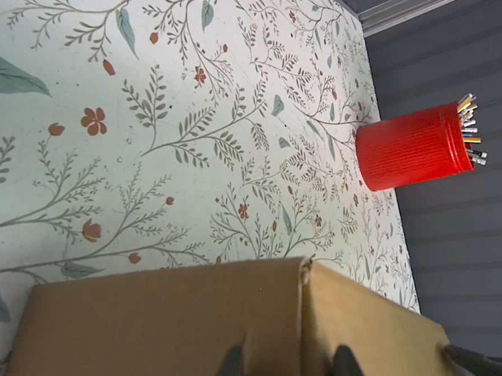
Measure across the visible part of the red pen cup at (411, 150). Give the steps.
Actual size ≈ 9.5 cm
Edge pixels: (403, 116), (419, 181)
Apparent size = √((419 - 403)² + (181 - 116)²) = 67 px
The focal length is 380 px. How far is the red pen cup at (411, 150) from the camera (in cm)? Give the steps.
Distance = focal length · actual size / apparent size = 380 · 9.5 / 67 = 53.9 cm
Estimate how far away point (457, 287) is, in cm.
74.7
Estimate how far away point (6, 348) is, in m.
0.166
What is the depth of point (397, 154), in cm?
56.1
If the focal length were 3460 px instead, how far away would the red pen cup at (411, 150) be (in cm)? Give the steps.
Distance = focal length · actual size / apparent size = 3460 · 9.5 / 67 = 490.6 cm
